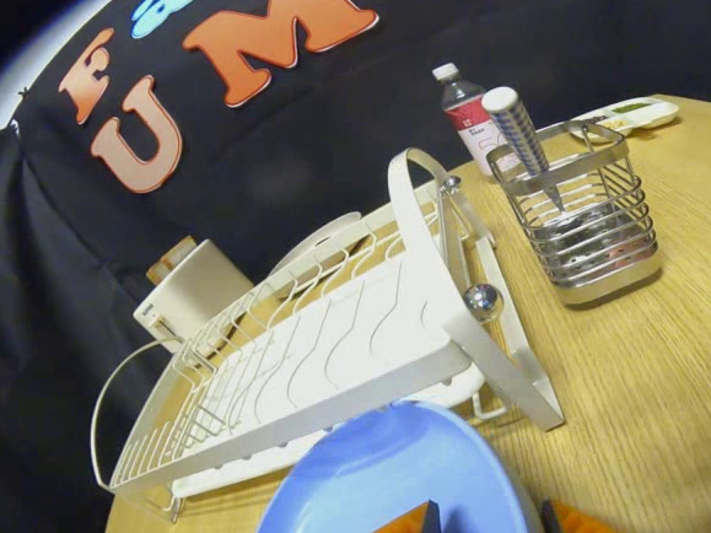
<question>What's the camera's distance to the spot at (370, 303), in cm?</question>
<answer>37.7 cm</answer>
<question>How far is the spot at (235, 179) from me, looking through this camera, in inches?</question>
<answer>33.2 in</answer>
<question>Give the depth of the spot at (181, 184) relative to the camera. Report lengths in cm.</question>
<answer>87.4 cm</answer>
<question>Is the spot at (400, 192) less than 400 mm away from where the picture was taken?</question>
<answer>yes</answer>
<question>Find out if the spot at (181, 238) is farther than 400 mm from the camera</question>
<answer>yes</answer>
